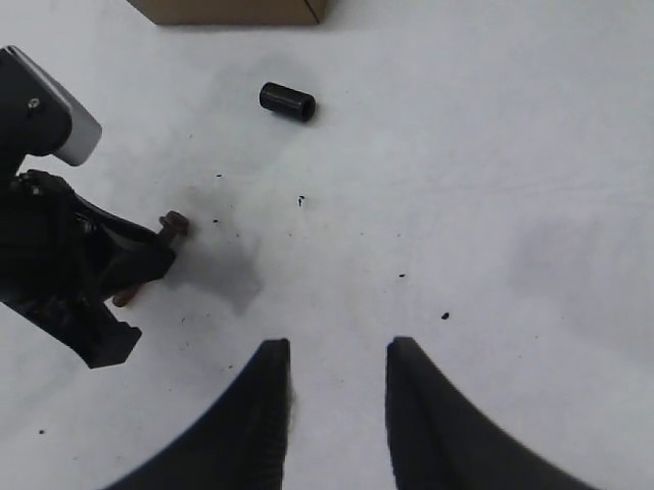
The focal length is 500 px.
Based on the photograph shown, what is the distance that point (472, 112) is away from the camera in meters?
0.287

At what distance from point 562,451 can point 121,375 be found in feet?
0.868

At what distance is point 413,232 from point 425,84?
9.1cm

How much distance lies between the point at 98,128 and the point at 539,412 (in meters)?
0.247

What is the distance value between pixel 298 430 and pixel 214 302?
94 millimetres

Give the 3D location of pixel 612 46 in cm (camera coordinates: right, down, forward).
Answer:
(15.2, -9.4, 26.8)

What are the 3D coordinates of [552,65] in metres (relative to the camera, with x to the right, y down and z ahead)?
(0.124, -0.087, 0.277)

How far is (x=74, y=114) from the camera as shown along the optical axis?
8.36 inches

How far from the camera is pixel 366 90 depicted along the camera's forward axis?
1.030ft

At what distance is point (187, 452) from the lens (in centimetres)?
6.8

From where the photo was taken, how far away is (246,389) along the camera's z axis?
8.7cm

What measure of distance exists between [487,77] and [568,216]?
0.302 ft

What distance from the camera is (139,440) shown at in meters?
0.317

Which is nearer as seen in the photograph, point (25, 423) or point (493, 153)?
point (493, 153)

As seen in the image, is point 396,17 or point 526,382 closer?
point 526,382

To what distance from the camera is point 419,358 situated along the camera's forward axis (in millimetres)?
98

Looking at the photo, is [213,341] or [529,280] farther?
[213,341]

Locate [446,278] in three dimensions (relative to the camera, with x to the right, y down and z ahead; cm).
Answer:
(6.5, 3.0, 27.3)

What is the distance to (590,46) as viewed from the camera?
272 millimetres

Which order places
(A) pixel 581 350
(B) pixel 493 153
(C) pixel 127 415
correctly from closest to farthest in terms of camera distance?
(A) pixel 581 350 → (B) pixel 493 153 → (C) pixel 127 415

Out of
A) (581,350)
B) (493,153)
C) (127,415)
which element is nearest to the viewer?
(581,350)

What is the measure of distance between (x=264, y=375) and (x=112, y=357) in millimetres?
190

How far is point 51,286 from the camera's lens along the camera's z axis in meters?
0.228
